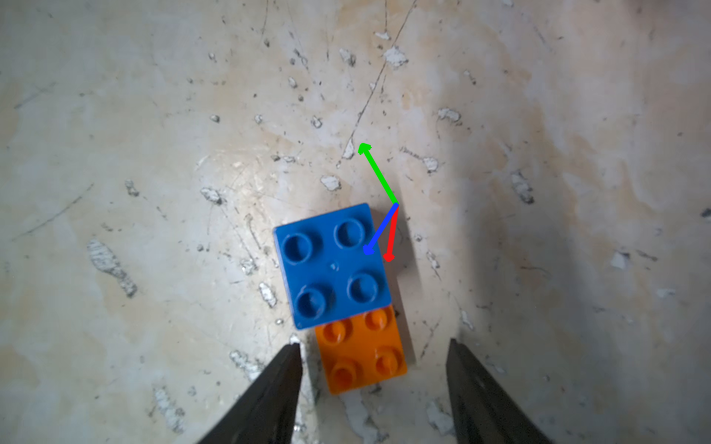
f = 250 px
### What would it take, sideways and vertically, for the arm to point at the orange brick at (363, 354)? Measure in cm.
Left: 0.1 cm, up: 0.4 cm.

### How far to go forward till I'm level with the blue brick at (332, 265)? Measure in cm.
0.8 cm.

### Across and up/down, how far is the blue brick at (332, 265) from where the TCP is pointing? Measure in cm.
Left: 1.1 cm, up: 3.5 cm.

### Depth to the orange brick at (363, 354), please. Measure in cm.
9.3 cm.

